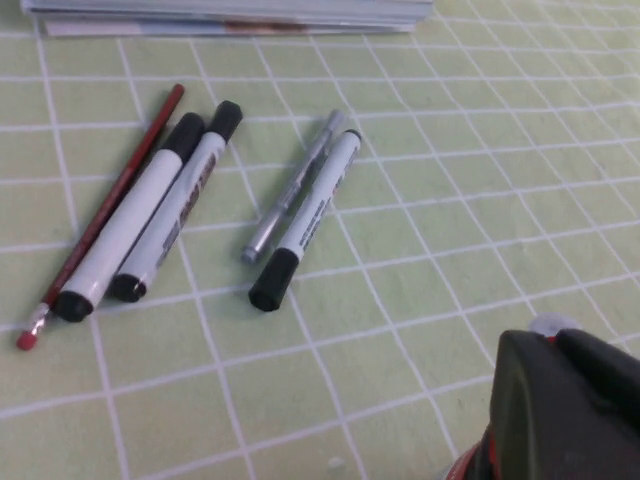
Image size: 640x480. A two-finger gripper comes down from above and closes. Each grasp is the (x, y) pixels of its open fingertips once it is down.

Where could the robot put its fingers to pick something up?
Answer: [[267, 179], [344, 217]]

